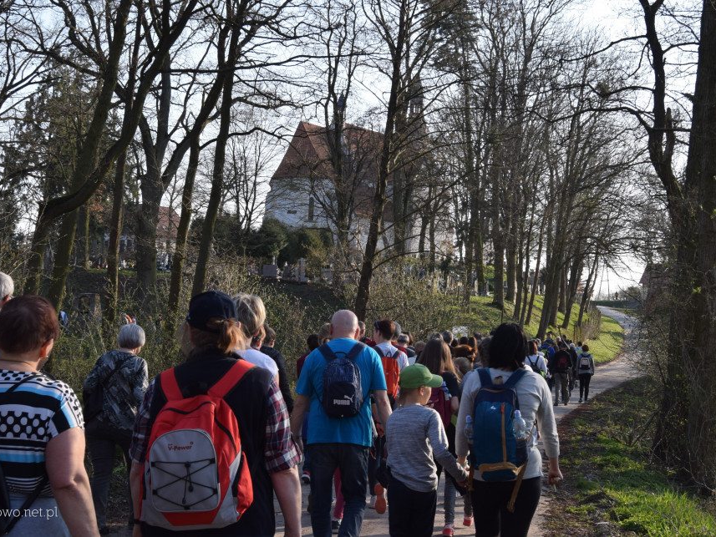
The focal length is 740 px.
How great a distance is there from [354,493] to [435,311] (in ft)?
49.5

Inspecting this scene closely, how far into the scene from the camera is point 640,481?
1022cm

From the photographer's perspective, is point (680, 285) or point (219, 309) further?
point (680, 285)

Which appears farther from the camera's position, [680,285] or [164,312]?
[164,312]

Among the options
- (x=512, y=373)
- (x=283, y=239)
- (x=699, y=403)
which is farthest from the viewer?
(x=283, y=239)

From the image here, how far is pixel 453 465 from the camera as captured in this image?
4990 mm

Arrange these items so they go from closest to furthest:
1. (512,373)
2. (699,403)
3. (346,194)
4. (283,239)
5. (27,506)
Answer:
(27,506), (512,373), (699,403), (346,194), (283,239)

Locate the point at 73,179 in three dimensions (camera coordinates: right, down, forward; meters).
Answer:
(-3.72, -1.17, 9.65)

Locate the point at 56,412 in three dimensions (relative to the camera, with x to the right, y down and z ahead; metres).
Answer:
(-1.16, 0.56, 2.84)

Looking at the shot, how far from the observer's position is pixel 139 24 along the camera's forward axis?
13074 millimetres

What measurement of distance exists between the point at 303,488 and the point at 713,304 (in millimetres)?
6230

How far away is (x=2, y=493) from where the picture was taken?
271 centimetres

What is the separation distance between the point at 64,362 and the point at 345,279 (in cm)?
1051

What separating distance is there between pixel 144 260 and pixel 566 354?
38.7 ft

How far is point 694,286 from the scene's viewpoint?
35.4ft

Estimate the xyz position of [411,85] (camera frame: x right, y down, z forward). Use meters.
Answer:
(1.14, -3.92, 15.91)

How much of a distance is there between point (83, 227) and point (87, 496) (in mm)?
35895

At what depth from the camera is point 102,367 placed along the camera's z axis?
6150mm

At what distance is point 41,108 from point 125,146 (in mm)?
5834

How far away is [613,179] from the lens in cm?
2085

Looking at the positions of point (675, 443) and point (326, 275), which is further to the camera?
point (326, 275)

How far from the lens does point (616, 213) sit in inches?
774

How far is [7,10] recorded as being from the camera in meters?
10.7
